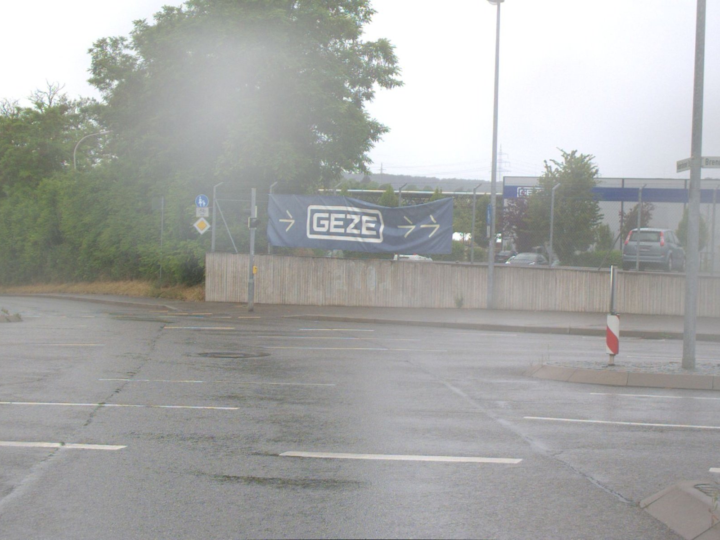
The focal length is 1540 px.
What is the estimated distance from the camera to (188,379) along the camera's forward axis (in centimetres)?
1898

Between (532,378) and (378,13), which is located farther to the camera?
(378,13)

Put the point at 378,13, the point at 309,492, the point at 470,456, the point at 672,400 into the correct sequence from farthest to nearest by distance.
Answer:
the point at 378,13, the point at 672,400, the point at 470,456, the point at 309,492

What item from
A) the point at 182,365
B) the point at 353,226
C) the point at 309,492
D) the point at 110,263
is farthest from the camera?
the point at 110,263

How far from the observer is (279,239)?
1911 inches

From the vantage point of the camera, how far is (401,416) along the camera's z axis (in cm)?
1455

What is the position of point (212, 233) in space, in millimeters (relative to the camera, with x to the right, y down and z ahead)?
(-5019, -1227, 52487)

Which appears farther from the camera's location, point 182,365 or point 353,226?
point 353,226

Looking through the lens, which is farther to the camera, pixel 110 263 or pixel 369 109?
pixel 110 263

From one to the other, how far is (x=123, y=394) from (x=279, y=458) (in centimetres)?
548

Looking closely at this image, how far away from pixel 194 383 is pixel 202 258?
34.0 metres

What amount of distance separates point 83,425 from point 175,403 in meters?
2.14

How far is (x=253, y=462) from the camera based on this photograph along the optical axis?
11296 mm

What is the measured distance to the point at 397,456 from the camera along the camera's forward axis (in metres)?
11.6

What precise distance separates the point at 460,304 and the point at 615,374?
21.8 metres

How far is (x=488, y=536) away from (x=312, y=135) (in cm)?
4279

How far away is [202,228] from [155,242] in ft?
28.0

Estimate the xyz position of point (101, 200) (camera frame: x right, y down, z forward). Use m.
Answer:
(-12.21, -3.28, 72.72)

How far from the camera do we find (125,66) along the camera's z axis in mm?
57811

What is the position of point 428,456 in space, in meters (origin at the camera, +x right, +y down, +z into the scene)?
(0.52, 1.39, 11.60)

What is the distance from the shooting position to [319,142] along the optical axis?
50.6 meters

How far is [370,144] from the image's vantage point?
49659 millimetres

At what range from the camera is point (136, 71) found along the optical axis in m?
57.6
